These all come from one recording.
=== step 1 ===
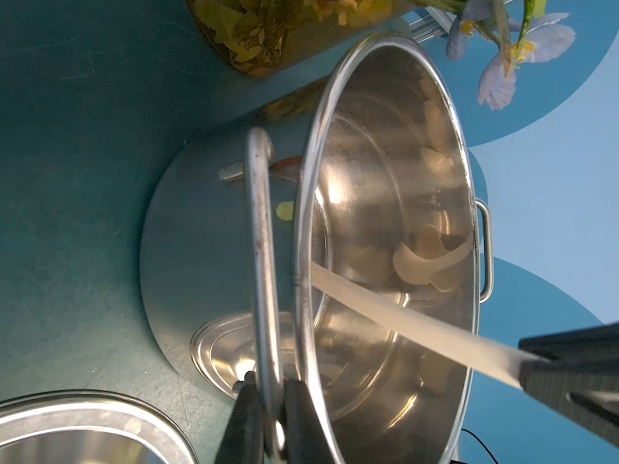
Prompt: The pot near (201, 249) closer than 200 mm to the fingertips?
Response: yes

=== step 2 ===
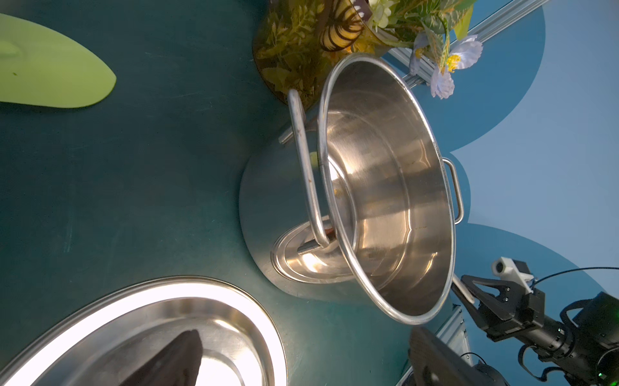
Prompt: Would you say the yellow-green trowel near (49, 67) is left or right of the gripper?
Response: left

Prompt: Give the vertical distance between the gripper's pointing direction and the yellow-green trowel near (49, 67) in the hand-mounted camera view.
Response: up 100 mm

